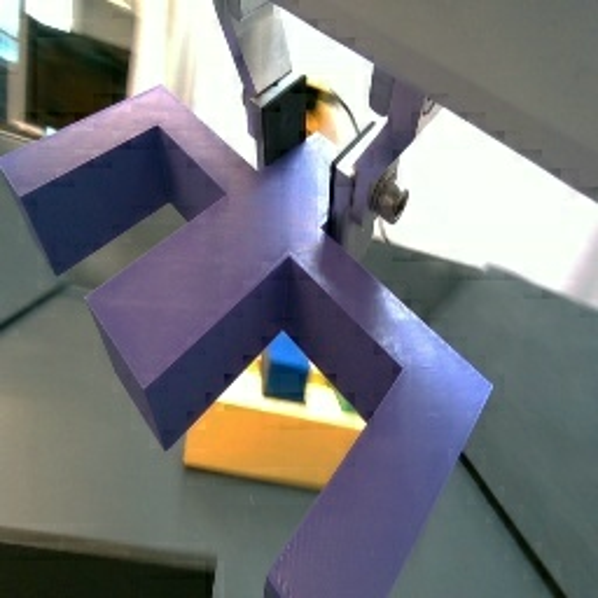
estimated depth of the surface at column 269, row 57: 5.0 inches
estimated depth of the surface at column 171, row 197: 6.2 inches
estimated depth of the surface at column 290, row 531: 11.1 inches
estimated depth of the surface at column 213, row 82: 25.1 inches
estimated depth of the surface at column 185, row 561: 7.1 inches
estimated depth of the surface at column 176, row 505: 10.8 inches
